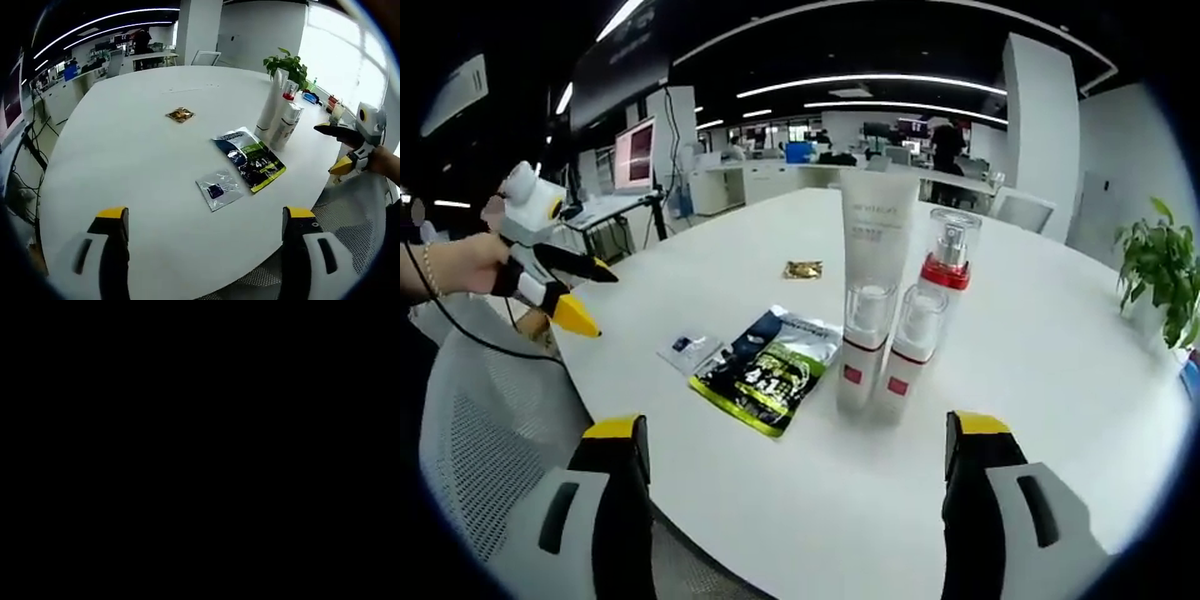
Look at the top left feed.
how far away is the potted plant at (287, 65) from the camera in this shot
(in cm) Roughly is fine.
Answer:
Its depth is about 64 cm.
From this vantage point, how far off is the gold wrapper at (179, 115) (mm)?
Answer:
364 mm or so.
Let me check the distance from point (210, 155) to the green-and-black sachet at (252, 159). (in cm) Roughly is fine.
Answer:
I get 9 cm.
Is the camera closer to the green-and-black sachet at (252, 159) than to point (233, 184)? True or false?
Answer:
False.
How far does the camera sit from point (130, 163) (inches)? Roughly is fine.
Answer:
The depth is 9 in.
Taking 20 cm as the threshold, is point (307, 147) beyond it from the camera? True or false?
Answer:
True.
